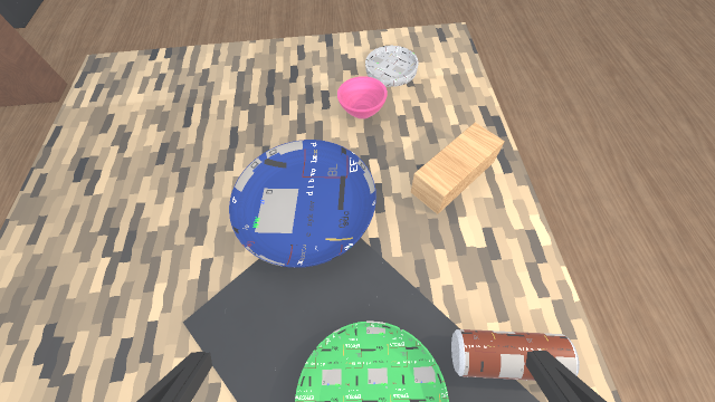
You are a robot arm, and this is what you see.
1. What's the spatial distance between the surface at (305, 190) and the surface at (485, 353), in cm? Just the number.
35.4
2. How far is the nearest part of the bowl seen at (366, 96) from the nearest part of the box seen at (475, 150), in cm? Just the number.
14.5
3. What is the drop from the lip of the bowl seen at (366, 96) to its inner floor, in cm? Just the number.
4.4
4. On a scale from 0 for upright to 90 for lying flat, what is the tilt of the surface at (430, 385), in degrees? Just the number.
61
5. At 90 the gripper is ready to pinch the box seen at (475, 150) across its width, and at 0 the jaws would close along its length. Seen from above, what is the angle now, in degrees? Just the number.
43
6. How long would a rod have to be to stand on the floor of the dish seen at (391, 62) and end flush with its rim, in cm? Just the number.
1.3
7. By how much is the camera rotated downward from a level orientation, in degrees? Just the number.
60
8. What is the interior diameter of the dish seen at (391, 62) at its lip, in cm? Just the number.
10.3
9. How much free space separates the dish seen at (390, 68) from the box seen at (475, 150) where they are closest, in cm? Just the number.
18.9
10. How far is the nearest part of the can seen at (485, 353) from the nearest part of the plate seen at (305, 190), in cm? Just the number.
17.5
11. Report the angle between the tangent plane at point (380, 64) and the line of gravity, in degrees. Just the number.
90
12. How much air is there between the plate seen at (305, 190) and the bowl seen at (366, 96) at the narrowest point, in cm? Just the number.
7.1
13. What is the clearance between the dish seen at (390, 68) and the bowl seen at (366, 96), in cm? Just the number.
4.4
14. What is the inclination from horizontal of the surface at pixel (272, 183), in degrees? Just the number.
1
